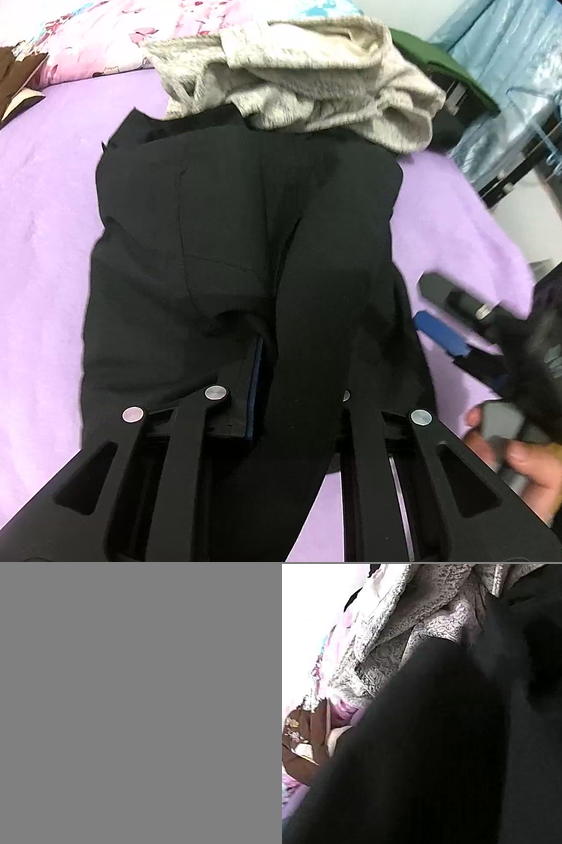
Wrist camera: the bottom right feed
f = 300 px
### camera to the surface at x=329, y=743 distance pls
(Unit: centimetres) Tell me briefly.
The z-distance from the camera to the surface at x=329, y=743 is 90.3cm.

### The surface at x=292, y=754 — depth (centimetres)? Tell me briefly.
The surface at x=292, y=754 sits 107.6cm from the camera.

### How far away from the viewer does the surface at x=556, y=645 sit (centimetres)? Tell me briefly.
The camera is separated from the surface at x=556, y=645 by 24.2cm.

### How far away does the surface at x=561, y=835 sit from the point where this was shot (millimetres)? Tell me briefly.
The range from the camera to the surface at x=561, y=835 is 133mm.

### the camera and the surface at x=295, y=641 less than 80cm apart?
no

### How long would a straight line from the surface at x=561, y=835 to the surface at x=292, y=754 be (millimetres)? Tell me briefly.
Taking depth into account, the surface at x=561, y=835 and the surface at x=292, y=754 are 1107mm apart.

